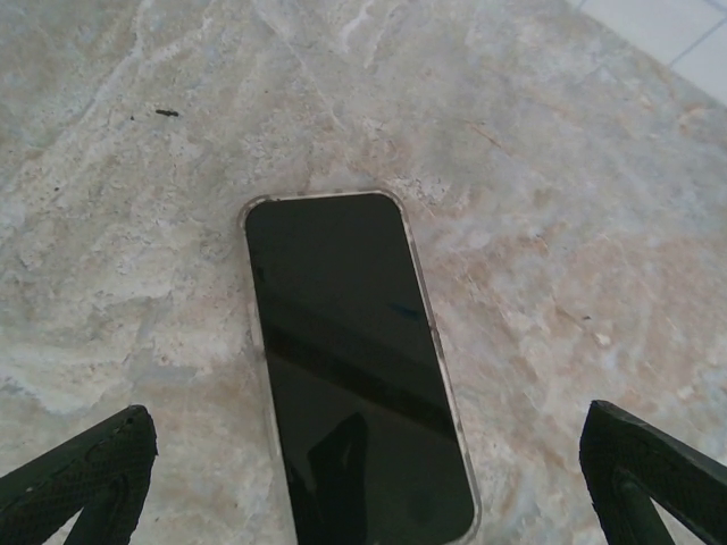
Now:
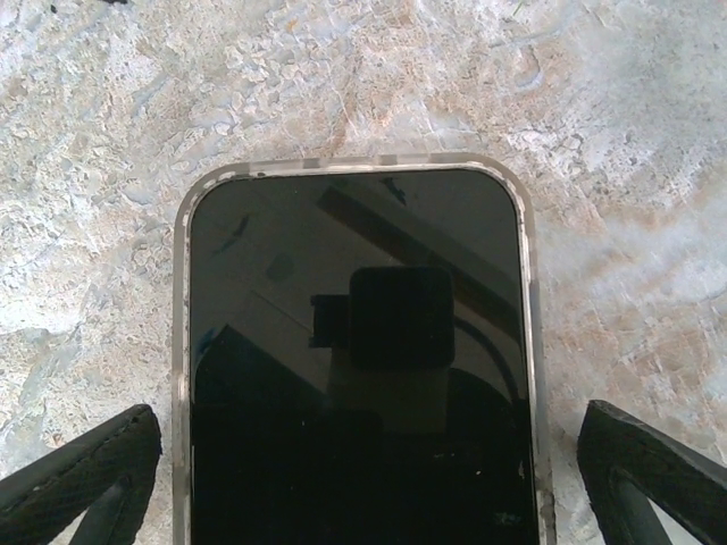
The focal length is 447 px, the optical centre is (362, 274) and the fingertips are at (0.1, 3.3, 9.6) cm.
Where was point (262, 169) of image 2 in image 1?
[278, 197]
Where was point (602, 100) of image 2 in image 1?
[425, 164]
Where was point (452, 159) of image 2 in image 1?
[368, 189]
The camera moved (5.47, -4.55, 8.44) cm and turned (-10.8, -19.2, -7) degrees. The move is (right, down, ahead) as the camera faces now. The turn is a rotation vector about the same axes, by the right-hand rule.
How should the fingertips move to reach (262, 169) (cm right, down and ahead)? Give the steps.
In image 1: (278, 197)
Lens distortion: small
With the camera's turn undone = (278, 197) rotated by (10.8, 19.2, 7) degrees = (445, 105)
Disparity in x = 445 - 262 = 183 px
Pixels from centre = 445 - 362 = 83 px
Depth = (focal length · move right - pixels from centre · move ahead) / disparity = (447 · 5.47 - 83 · 8.44) / 183 = (2445.09 - 700.52) / 183 = 1744.57 / 183 = 9.5 cm
Right of the camera = (x - centre x) · depth / focal length = (262 - 362) · 9.5 / 447 = -2.1 cm
Down from the camera = (y - centre y) · depth / focal length = (169 - 274) · 9.5 / 447 = -2.2 cm
Offset = (right, down, depth) - fingertips = (-2.1, -2.2, 9.5) - (0.1, 3.3, 9.6) = (-2.2, -5.5, -0.1) cm
If I closed now, would that point be between the fingertips? no
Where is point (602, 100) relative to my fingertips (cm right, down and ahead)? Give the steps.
In image 1: (425, 164)
Lens distortion: small
With the camera's turn undone = (425, 164) rotated by (10.8, 19.2, 7) degrees = (626, 69)
Disparity in y = 69 - 100 = -31 px
Pixels from centre = 69 - 274 = -205 px
Depth = (focal length · move down - pixels from centre · move ahead) / disparity = (447 · (-4.55) - (-205) · 8.44) / (-31) = (-2033.85 - (-1730.2)) / (-31) = -303.65 / (-31) = 9.8 cm
Right of the camera = (x - centre x) · depth / focal length = (602 - 362) · 9.8 / 447 = 5.3 cm
Down from the camera = (y - centre y) · depth / focal length = (100 - 274) · 9.8 / 447 = -3.8 cm
Offset = (right, down, depth) - fingertips = (5.3, -3.8, 9.8) - (0.1, 3.3, 9.6) = (5.2, -7.1, 0.2) cm
If I closed now, would that point be between the fingertips? no
